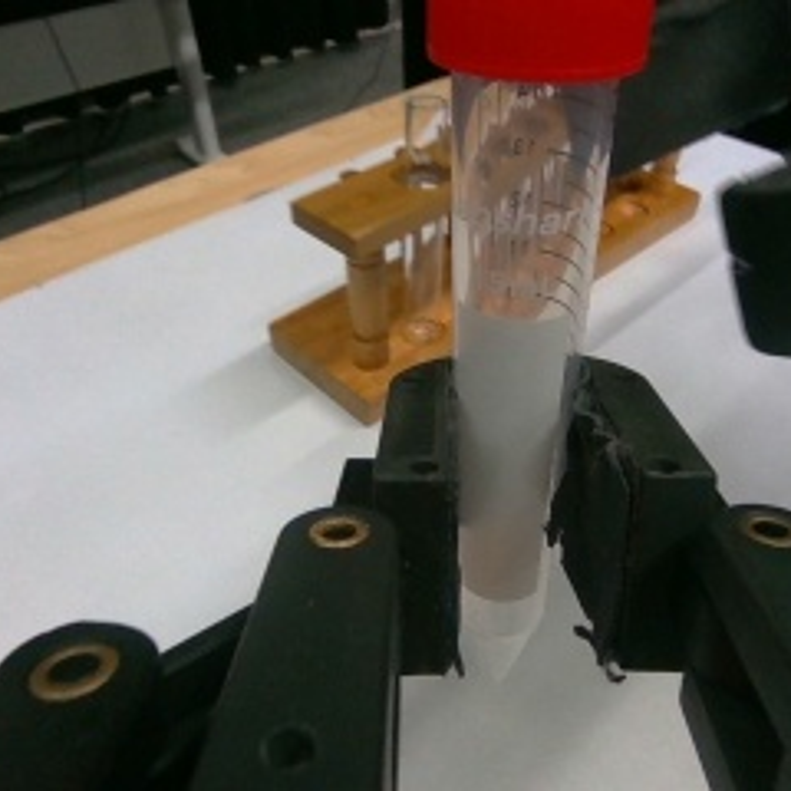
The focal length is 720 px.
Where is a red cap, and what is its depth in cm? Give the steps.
Pixel: (505, 41)
Endpoints: (430, 41), (647, 41)
Apparent size = 647 - 430 = 217 px
True size: about 2.0 cm
Depth = focal length * true size / apparent size = 720 * 2.0 / 217 = 6.6 cm
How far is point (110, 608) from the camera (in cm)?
22.7
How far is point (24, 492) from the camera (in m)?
0.26
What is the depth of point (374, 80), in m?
2.24
